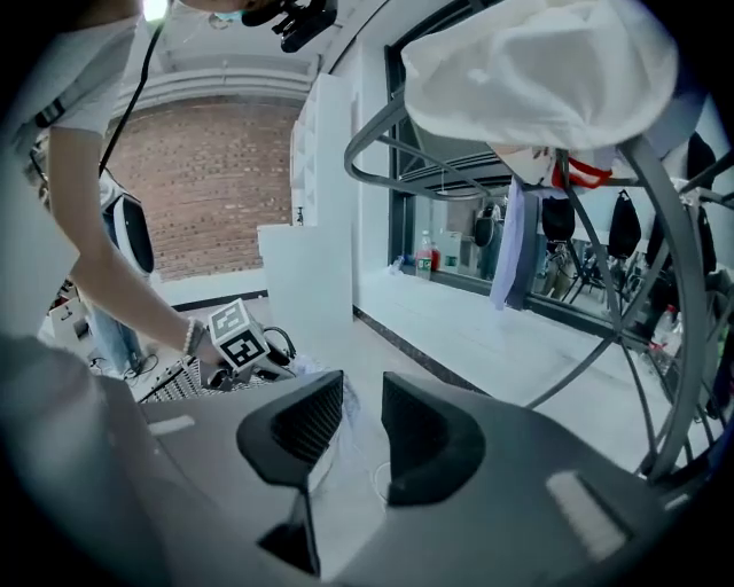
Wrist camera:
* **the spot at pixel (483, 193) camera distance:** 41.1 centimeters
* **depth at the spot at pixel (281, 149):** 159.2 centimeters
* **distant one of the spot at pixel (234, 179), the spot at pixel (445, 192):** The spot at pixel (234, 179)
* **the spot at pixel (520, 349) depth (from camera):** 44.9 centimeters
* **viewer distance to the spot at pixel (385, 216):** 124.6 centimeters
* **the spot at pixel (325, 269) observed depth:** 111.3 centimeters
